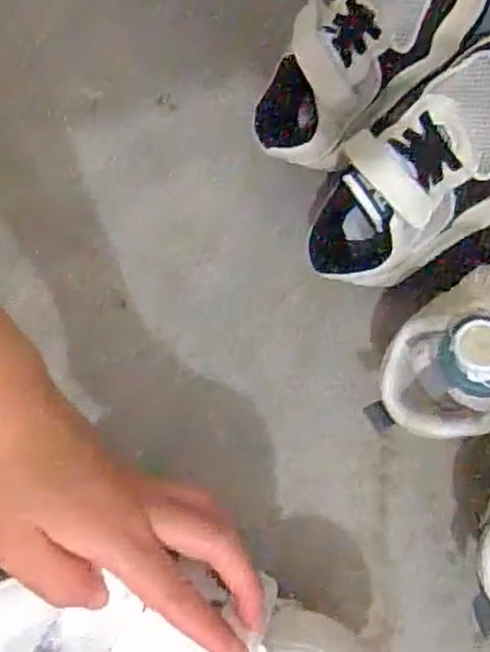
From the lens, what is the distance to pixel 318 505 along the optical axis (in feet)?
1.524

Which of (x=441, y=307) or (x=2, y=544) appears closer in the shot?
(x=2, y=544)

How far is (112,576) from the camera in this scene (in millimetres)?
328

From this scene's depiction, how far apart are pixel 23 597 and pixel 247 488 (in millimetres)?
166

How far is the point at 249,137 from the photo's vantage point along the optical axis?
48.4cm

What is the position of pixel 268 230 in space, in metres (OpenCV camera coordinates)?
(0.017, -0.067, 0.496)

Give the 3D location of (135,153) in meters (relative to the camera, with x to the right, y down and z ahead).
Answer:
(-0.077, -0.122, 0.502)

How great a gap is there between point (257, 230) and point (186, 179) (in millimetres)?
62

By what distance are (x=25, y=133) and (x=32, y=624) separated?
0.316 metres

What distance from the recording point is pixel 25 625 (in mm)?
340

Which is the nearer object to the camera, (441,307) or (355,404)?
(441,307)

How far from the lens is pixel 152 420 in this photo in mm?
485

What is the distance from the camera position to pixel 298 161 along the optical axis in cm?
48.0

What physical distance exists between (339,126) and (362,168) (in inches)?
2.80

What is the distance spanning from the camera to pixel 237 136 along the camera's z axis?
48.6 cm

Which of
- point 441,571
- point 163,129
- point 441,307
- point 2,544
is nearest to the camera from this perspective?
point 2,544

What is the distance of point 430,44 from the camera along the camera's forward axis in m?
0.414

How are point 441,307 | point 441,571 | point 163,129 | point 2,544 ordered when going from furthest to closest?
point 163,129
point 441,571
point 441,307
point 2,544

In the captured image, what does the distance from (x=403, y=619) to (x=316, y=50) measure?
34.9 cm

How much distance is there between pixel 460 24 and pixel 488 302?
171 mm

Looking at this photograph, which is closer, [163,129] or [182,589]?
[182,589]

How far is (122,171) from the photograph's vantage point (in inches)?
19.83

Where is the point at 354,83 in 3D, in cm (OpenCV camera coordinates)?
(6.8, -15.1, 43.1)
